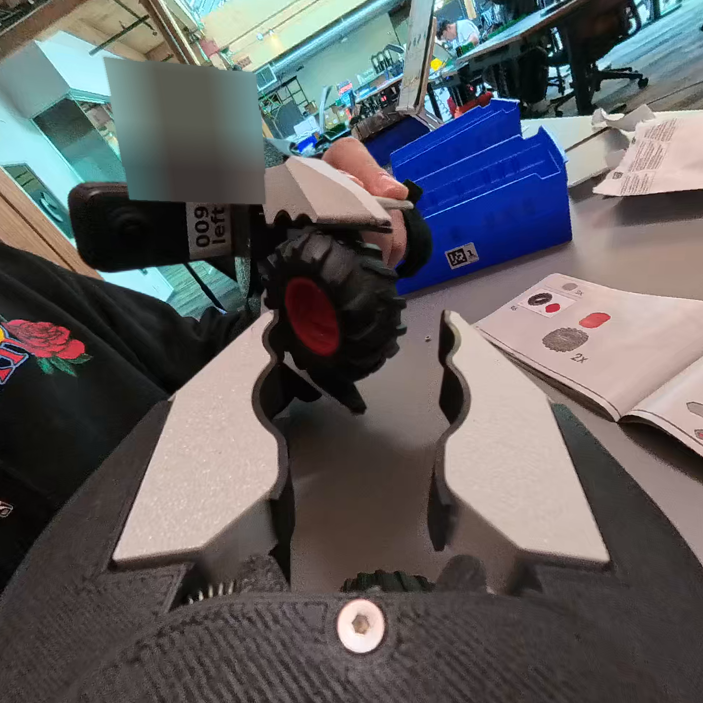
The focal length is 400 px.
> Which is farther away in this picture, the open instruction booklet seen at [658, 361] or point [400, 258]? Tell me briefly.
The open instruction booklet seen at [658, 361] is the farther one.
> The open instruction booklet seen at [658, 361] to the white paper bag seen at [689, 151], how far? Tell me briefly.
roughly 31.0cm
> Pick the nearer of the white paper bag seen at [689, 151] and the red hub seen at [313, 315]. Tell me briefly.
The nearer one is the red hub.
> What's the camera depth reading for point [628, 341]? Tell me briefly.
Looks like 32.7cm.
